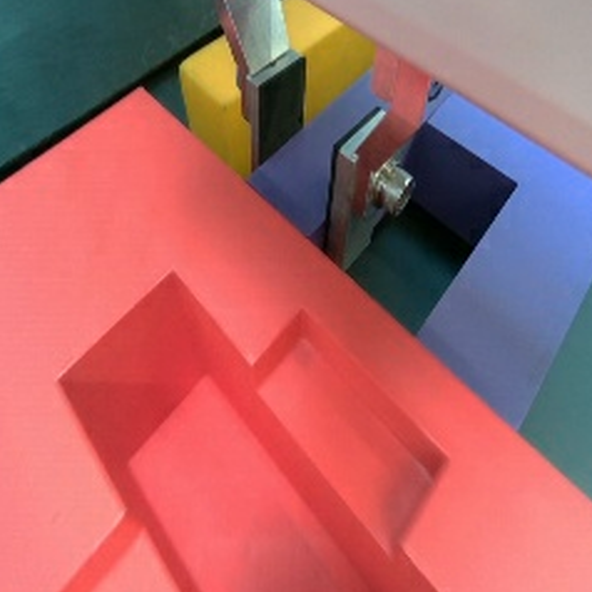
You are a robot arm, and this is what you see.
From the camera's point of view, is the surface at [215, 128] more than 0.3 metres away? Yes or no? no
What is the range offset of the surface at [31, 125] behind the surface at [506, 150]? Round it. about 0.05 metres
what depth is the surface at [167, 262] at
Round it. about 0.10 metres
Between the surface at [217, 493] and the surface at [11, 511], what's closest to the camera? the surface at [11, 511]
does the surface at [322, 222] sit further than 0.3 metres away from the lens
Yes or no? no
